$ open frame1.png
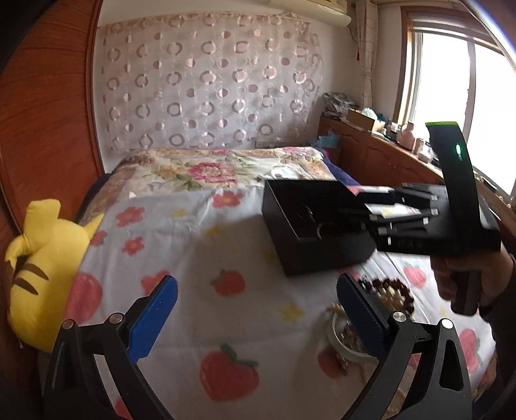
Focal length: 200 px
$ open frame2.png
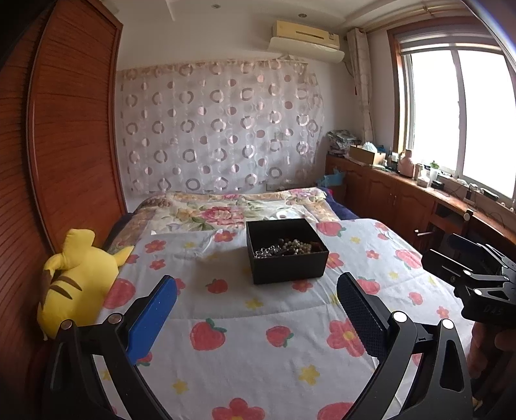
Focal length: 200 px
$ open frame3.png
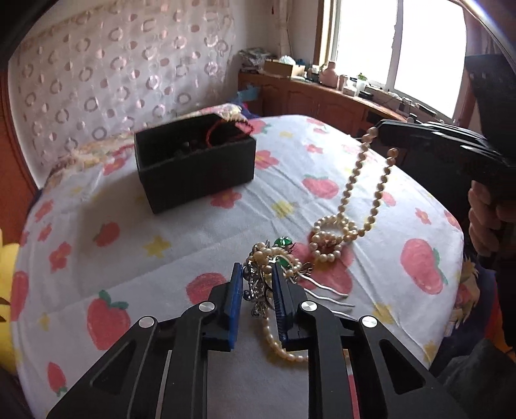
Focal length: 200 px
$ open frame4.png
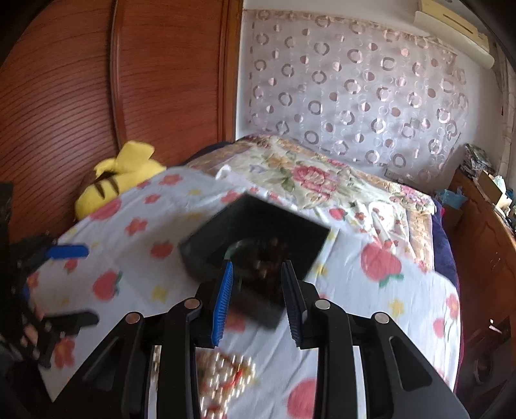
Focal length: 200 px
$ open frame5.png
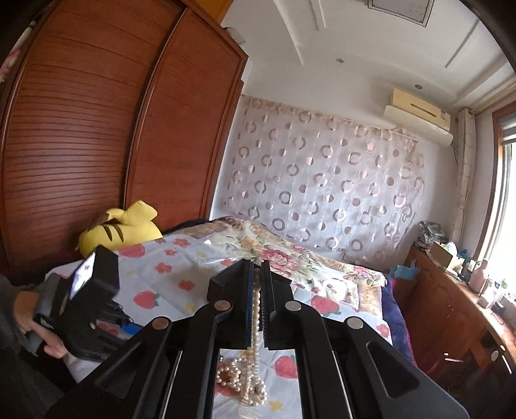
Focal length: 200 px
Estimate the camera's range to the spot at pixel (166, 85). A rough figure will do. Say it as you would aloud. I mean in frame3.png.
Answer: one hundred forty-seven centimetres
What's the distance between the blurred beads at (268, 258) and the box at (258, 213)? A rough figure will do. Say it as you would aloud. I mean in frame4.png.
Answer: seven centimetres
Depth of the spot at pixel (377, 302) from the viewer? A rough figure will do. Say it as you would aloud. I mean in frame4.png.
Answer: twenty-one centimetres
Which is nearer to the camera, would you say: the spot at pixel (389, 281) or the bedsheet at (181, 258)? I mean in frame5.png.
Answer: the bedsheet at (181, 258)
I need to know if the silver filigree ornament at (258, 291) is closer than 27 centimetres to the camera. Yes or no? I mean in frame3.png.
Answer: yes
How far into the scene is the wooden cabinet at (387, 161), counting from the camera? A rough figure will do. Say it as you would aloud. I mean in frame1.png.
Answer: one hundred twenty-nine centimetres
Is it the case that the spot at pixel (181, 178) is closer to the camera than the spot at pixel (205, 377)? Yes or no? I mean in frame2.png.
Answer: no
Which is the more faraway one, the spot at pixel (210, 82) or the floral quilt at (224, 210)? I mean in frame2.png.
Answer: the spot at pixel (210, 82)
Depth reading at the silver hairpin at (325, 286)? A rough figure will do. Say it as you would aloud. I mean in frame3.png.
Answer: fifteen centimetres
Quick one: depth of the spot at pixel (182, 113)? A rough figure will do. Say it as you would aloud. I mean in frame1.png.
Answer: one hundred sixty-four centimetres
